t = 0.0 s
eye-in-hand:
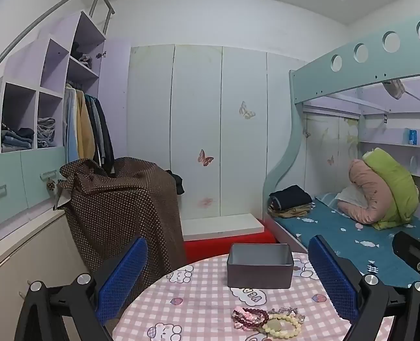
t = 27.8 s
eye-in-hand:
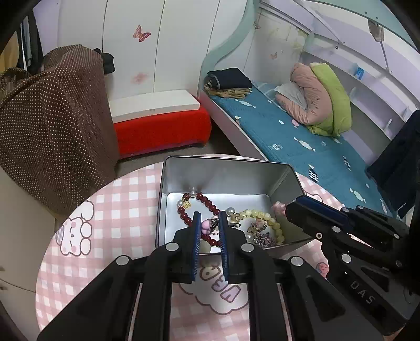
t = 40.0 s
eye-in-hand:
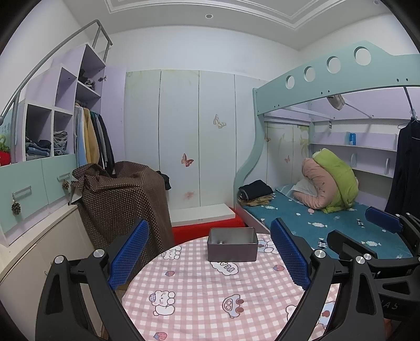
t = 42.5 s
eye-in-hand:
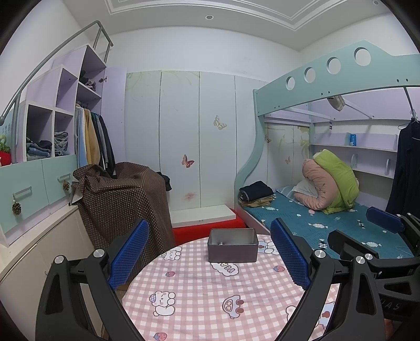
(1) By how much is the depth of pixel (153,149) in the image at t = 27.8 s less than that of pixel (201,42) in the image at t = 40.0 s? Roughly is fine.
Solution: 29 cm.
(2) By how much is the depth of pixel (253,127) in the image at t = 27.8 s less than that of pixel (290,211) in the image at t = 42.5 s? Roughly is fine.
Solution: 46 cm.
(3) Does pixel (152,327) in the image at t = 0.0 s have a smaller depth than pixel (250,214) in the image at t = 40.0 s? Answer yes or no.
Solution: Yes.
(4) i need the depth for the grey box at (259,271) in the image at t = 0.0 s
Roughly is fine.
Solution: 38 cm.
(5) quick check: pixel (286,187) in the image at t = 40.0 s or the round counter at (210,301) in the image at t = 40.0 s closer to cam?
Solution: The round counter at (210,301) in the image at t = 40.0 s.
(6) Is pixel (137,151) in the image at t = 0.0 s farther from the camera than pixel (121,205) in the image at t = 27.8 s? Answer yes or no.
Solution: Yes.
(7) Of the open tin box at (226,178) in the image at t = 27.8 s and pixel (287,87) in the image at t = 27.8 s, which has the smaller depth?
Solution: The open tin box at (226,178) in the image at t = 27.8 s.
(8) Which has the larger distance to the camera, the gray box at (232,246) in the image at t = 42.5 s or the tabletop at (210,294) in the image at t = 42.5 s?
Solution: The gray box.
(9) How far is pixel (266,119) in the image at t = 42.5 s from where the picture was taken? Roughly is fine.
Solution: 173 cm.
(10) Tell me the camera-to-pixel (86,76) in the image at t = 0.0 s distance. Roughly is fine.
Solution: 122 cm.
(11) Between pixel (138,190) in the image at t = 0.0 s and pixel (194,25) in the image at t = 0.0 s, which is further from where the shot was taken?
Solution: Pixel (194,25) in the image at t = 0.0 s.
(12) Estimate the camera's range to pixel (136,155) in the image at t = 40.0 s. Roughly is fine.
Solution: 150 cm.
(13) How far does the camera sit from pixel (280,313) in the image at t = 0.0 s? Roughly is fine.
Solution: 30 cm.
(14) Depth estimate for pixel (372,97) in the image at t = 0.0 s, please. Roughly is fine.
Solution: 151 cm.
